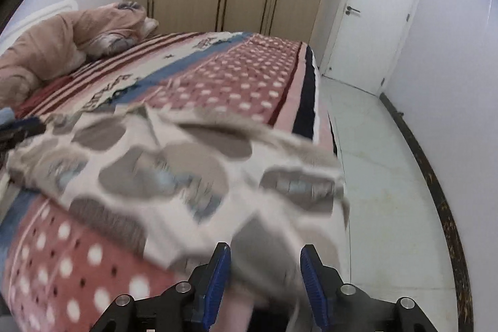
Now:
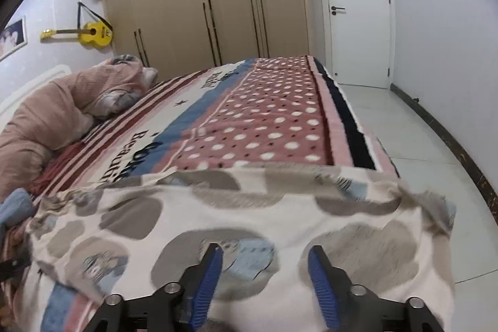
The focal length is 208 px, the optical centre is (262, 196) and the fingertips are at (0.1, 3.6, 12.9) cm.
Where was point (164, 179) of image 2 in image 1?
[134, 110]
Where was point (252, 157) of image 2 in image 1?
[208, 107]
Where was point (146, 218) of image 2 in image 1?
[110, 137]
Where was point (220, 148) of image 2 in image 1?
[186, 97]
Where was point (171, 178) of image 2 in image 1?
[139, 110]
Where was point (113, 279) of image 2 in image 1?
[71, 176]
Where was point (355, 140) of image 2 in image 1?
[305, 116]
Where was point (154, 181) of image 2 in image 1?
[125, 111]
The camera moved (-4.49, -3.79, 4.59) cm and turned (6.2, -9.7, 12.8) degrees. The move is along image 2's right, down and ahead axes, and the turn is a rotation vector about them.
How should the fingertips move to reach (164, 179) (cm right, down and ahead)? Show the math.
In image 1: (134, 110)
Lens distortion: too large to triangulate
Estimated depth ≈ 24.9 cm
Right of the camera ≈ -12.8 cm
Down from the camera ≈ -2.2 cm
Offset = (right, down, depth) - fingertips = (-12.8, -2.2, 24.9) - (0.1, 3.6, 12.9) = (-12.9, -5.8, 12.0) cm
Is that point where the fingertips would close? no
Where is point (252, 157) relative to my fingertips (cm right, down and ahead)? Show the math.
In image 1: (208, 107)
Lens distortion: too large to triangulate
Estimated depth ≈ 28.5 cm
Right of the camera ≈ -1.4 cm
Down from the camera ≈ -5.5 cm
Offset = (right, down, depth) - fingertips = (-1.4, -5.5, 28.5) - (0.1, 3.6, 12.9) = (-1.5, -9.1, 15.6) cm
Is that point where the fingertips would close? no
